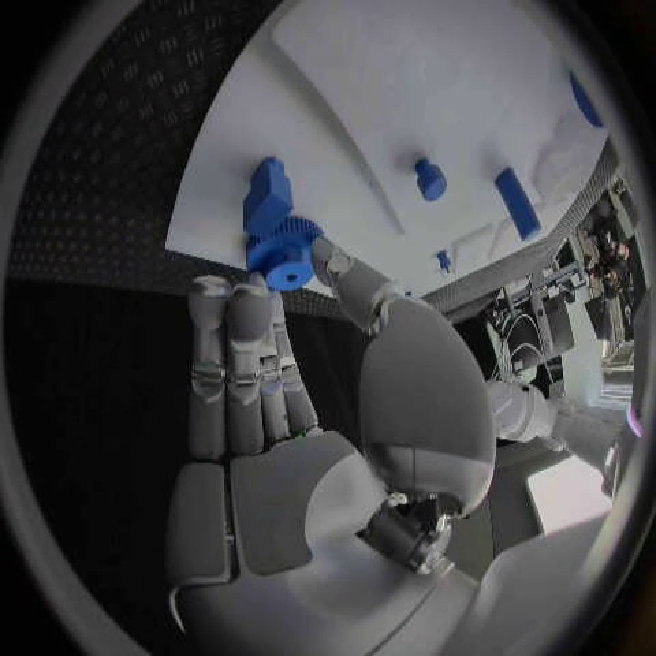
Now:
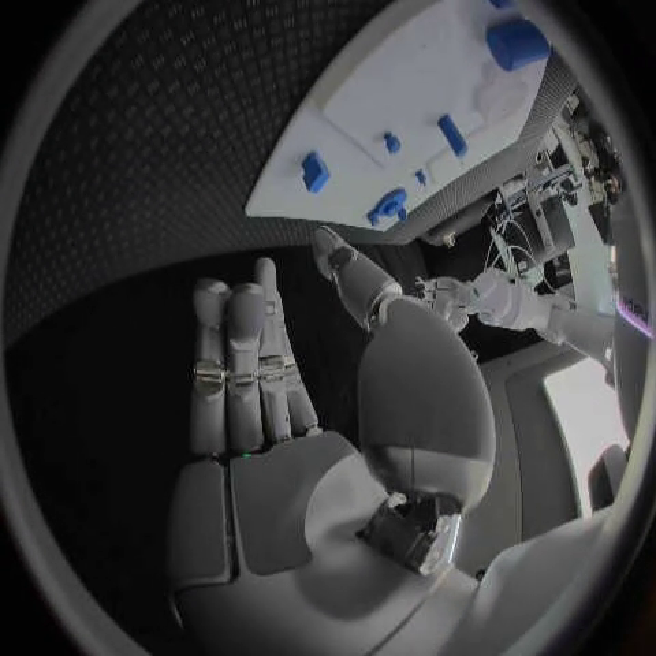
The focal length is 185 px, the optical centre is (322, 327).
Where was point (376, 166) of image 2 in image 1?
[390, 227]
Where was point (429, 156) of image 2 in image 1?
[460, 234]
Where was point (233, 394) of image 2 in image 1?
moved
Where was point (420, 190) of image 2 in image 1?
[438, 277]
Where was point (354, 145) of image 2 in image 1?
[361, 175]
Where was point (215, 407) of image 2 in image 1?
moved
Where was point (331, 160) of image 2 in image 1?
[317, 192]
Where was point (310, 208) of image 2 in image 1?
hidden
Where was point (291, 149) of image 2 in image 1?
[239, 145]
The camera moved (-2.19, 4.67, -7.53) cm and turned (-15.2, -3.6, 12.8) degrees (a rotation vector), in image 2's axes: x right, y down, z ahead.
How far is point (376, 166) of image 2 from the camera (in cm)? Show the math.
In image 1: (390, 227)
Lens distortion: too large to triangulate
Depth ≈ 18.2 cm
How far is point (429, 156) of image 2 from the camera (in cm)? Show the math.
In image 1: (460, 234)
Lens distortion: too large to triangulate
Depth ≈ 18.8 cm
